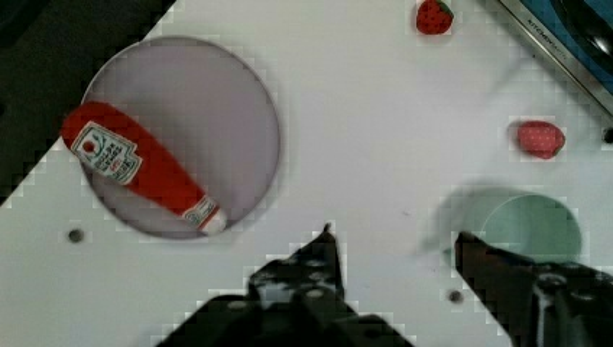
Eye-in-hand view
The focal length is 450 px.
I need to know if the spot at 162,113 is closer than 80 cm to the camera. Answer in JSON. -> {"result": true}
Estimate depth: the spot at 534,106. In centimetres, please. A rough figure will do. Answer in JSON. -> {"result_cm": 56}
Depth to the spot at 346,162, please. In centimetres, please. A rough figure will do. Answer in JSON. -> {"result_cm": 56}
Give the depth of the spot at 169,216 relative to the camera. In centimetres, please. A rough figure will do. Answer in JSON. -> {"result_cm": 55}
